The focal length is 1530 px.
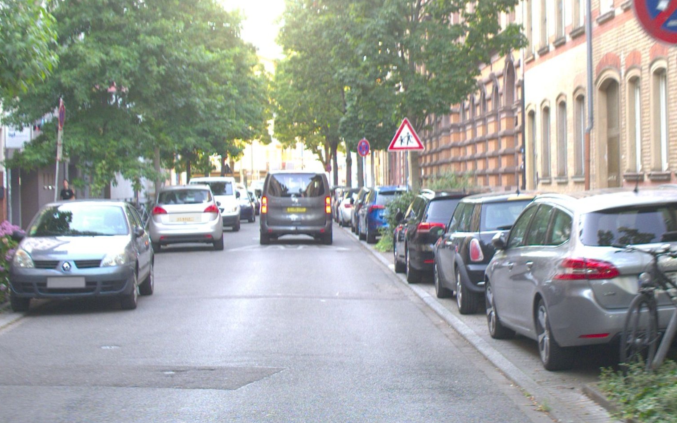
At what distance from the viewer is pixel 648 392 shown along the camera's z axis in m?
10.2

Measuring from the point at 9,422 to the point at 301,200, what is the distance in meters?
27.6

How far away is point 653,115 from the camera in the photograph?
98.7ft

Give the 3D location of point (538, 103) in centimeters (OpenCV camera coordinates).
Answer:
(567, -304, 4342)

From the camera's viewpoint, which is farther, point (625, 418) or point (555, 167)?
point (555, 167)

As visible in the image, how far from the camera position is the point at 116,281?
63.1 ft

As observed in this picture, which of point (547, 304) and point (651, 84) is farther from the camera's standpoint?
point (651, 84)

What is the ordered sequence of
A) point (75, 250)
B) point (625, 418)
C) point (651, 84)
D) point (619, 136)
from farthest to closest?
point (619, 136) > point (651, 84) > point (75, 250) > point (625, 418)

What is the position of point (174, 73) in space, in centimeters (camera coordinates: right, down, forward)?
(-418, -350, 3893)

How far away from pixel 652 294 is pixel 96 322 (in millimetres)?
8807

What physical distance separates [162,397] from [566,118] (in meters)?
28.6

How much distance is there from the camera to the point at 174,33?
119ft

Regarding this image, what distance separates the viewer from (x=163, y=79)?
118 feet

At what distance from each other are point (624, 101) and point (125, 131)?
1189 cm

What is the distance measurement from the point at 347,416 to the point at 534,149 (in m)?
33.8

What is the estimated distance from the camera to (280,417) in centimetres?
1049

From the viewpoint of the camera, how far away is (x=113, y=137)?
36347 millimetres

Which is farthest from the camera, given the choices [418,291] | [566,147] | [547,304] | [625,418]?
[566,147]

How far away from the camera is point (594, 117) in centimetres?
3586

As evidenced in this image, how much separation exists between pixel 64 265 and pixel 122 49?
17.6 m

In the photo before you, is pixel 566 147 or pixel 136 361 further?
pixel 566 147

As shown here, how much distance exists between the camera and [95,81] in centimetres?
3578

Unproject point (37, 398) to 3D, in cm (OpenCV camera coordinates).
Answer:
(-232, 143, 1173)
